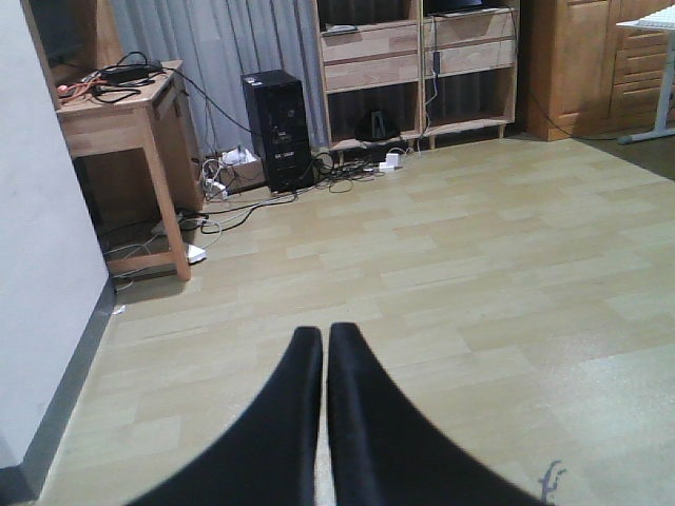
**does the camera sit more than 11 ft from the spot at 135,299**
nope

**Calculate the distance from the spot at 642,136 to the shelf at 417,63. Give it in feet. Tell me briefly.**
About 4.6 ft apart.

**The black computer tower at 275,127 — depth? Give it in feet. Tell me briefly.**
Estimated at 8.2 ft.

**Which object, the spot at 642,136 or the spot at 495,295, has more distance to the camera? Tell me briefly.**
Looks like the spot at 642,136.

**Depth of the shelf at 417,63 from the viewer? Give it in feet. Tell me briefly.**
It's roughly 8.9 ft from the lens.

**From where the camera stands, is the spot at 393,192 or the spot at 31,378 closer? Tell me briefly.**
That's the spot at 31,378.

